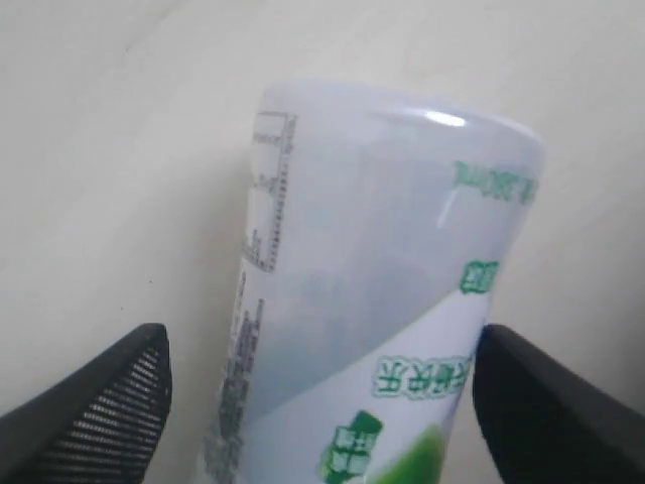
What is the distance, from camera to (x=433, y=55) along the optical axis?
0.14 metres

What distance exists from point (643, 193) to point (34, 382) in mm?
204

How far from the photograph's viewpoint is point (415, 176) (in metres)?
0.09

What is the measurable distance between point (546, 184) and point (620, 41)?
41mm

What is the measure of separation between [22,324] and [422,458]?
0.15m

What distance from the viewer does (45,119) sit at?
0.17m

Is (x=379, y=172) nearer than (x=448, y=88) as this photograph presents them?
Yes

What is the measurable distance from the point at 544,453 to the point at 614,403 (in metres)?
0.01

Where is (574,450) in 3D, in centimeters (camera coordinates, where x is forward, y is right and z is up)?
(7.8, 4.0, -3.6)

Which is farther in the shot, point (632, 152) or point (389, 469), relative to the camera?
point (632, 152)

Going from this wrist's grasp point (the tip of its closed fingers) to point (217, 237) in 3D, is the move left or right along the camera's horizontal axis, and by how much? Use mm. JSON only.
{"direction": "left", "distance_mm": 35}

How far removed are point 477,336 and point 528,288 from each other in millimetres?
53

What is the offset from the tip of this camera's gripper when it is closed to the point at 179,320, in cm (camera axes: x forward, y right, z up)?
(4.4, -4.8, 0.1)

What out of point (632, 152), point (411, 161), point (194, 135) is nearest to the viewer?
point (411, 161)

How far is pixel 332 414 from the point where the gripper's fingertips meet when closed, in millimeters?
29

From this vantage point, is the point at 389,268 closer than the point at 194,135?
Yes

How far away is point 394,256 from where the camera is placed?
0.288 feet

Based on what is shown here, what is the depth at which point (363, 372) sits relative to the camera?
3.54 inches

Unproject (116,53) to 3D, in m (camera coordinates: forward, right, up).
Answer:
(0.160, -0.065, 0.054)

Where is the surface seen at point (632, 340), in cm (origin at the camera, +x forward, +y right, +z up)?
(14.1, 8.8, -3.3)

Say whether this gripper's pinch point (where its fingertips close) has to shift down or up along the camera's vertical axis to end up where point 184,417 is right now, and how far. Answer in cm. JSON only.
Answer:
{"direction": "down", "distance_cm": 3.2}

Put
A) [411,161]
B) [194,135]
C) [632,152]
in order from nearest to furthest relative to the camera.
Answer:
[411,161] < [632,152] < [194,135]

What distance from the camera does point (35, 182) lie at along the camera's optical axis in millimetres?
169

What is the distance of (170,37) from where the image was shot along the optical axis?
0.511 feet

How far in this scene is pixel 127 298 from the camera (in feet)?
0.55

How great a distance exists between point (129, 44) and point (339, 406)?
0.13m

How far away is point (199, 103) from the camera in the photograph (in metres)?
0.16
